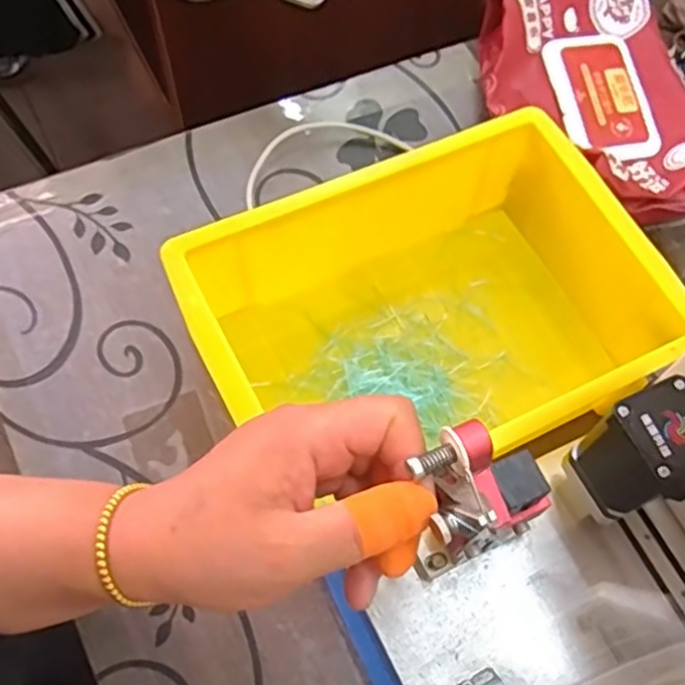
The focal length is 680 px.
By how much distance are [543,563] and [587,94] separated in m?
0.310

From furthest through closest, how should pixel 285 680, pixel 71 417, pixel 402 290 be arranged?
pixel 402 290 > pixel 71 417 > pixel 285 680

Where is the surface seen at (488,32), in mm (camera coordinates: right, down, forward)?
(105, -214, 523)

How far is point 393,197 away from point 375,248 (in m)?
0.035

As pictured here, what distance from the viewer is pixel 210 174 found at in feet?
1.609

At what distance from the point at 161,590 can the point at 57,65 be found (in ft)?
4.933

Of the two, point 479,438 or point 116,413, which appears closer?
point 479,438

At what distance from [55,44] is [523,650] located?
89.6 centimetres

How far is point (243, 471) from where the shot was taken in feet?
0.799

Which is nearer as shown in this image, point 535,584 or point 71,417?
point 535,584

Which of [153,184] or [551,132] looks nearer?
[551,132]

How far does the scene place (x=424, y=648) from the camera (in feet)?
1.048

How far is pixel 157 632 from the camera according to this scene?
342mm

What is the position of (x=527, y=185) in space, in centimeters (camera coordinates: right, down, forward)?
(11.8, -9.6, 45.0)

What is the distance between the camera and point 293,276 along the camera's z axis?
1.412ft

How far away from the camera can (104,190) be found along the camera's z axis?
486 millimetres

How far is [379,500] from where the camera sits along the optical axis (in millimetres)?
238

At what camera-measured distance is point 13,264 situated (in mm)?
453

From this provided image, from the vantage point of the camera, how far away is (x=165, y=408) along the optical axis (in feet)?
1.335

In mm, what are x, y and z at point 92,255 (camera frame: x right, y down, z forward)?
(-157, -51, 459)

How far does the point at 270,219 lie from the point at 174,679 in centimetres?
24.7

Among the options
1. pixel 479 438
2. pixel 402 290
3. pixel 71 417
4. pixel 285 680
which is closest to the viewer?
pixel 479 438

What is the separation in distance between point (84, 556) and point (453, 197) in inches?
12.13
